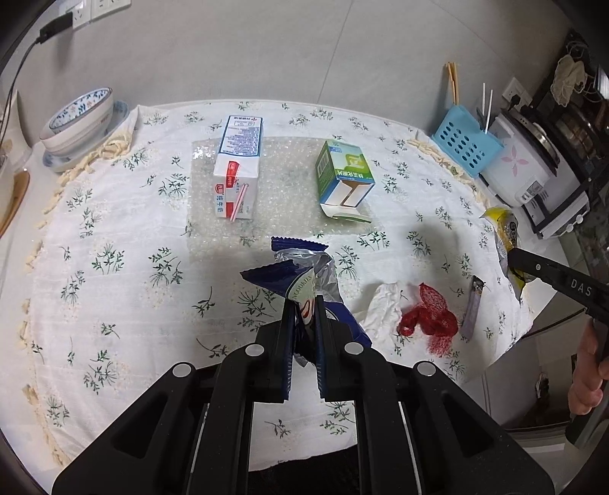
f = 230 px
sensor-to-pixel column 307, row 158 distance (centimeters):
32.2
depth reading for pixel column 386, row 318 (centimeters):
20.5
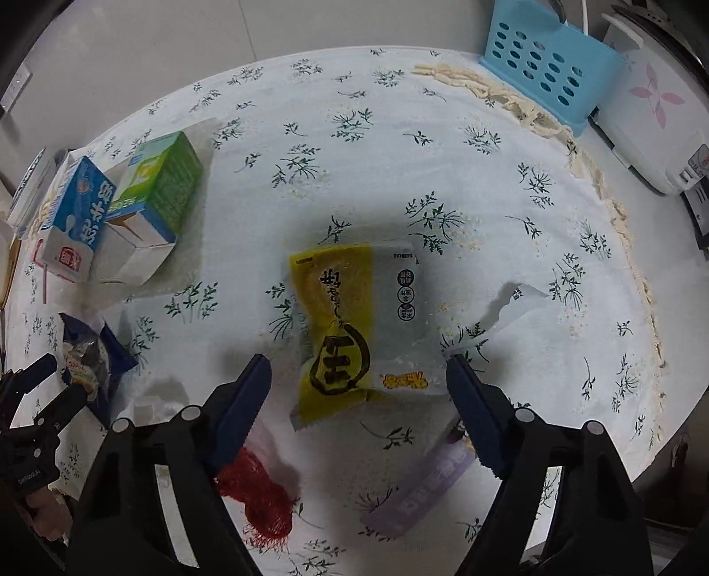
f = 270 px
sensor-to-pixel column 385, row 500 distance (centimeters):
12.2
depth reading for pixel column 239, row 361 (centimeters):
14.8
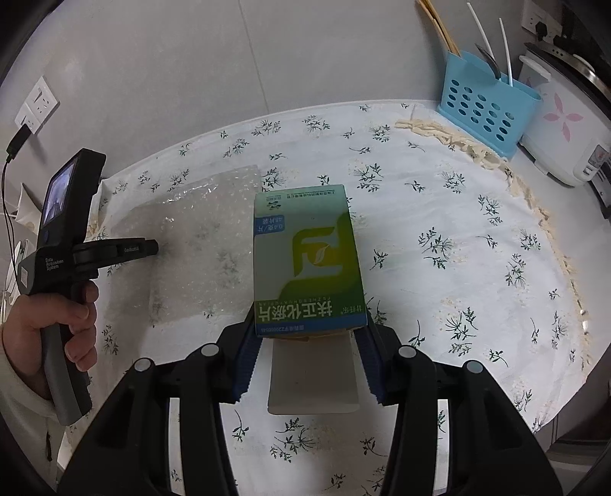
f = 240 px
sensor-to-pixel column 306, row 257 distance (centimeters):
10.4
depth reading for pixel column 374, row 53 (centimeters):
27.3
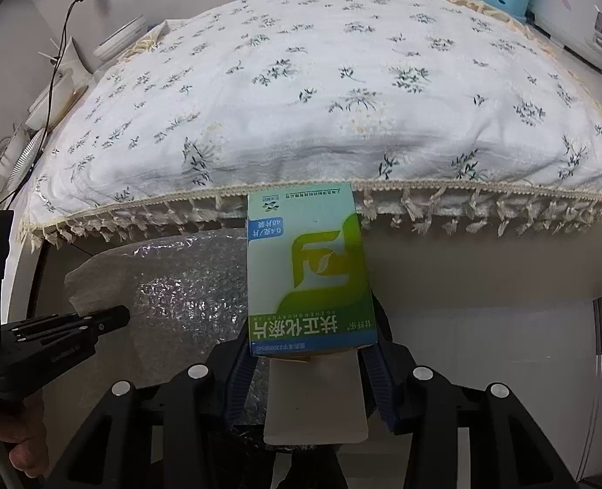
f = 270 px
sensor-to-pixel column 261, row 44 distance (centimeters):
25.3
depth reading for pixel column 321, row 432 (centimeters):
10.1
